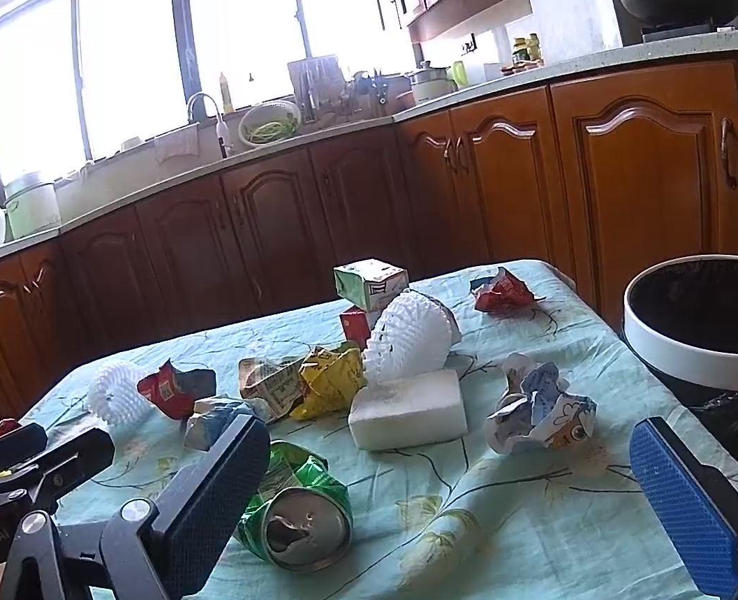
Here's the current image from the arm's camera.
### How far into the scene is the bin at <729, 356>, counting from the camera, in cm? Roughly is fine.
about 20 centimetres

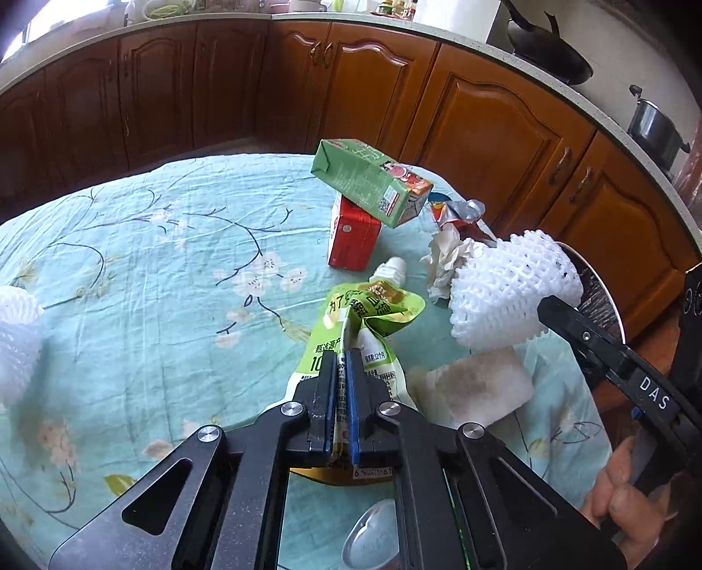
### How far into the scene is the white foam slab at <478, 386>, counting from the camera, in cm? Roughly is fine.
about 14 centimetres

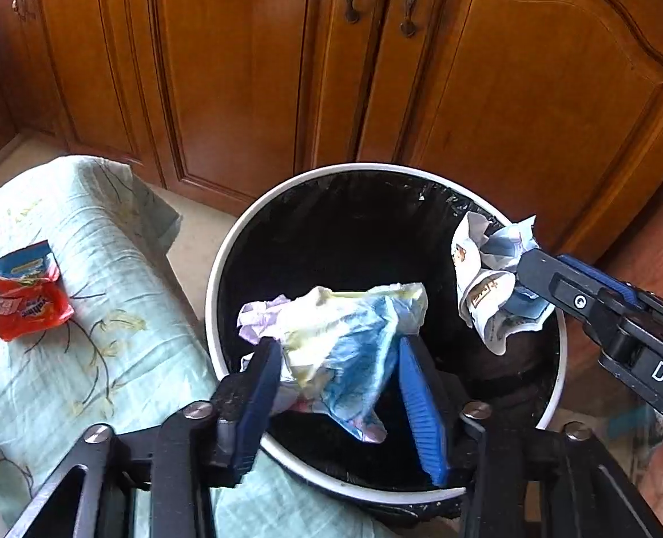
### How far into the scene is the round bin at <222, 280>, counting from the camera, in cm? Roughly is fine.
about 17 centimetres

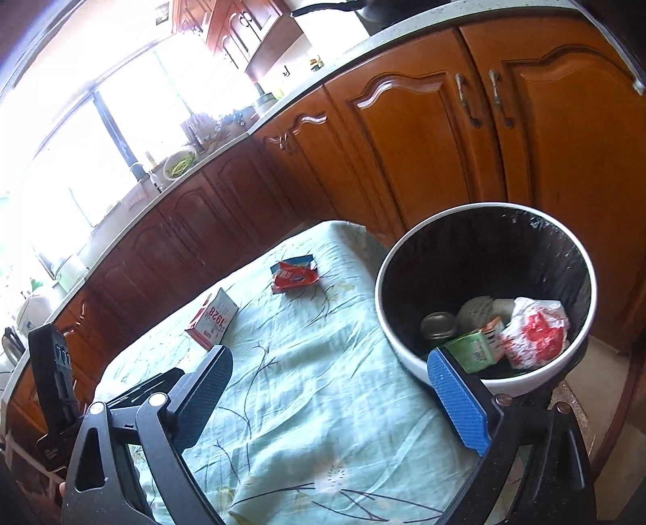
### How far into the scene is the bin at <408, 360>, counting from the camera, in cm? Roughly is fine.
about 16 centimetres

